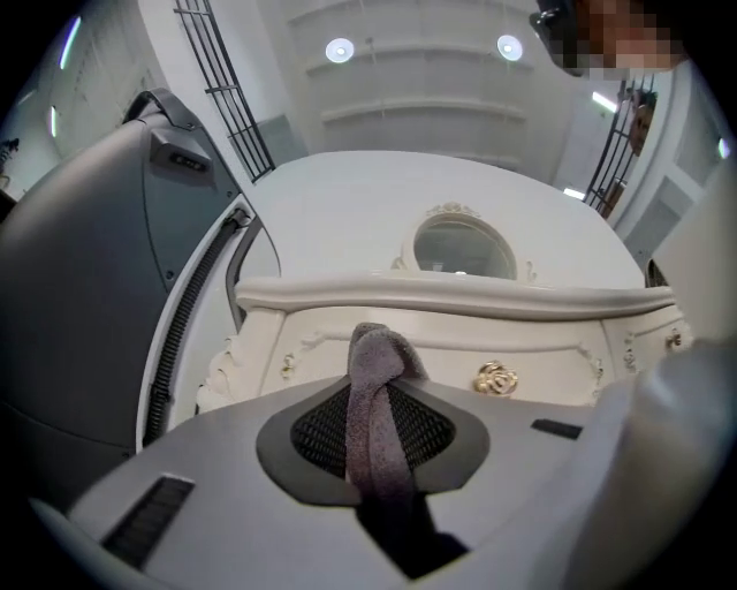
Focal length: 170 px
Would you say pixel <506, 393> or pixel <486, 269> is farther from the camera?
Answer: pixel <486, 269>
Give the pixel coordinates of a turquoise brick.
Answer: not in view
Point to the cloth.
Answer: <372, 392>
